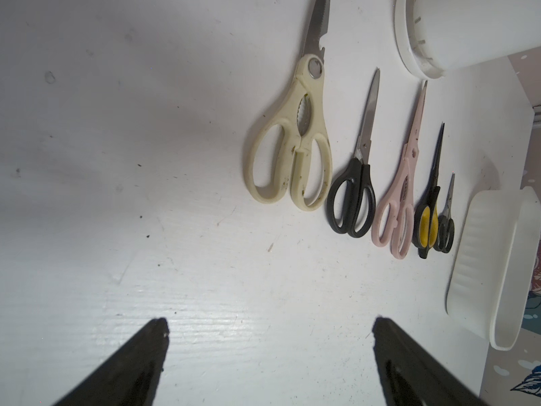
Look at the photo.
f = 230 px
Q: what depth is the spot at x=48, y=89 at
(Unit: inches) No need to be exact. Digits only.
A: 5
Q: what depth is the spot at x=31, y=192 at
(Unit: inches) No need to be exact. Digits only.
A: 5
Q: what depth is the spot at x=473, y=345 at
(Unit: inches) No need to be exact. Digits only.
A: 19
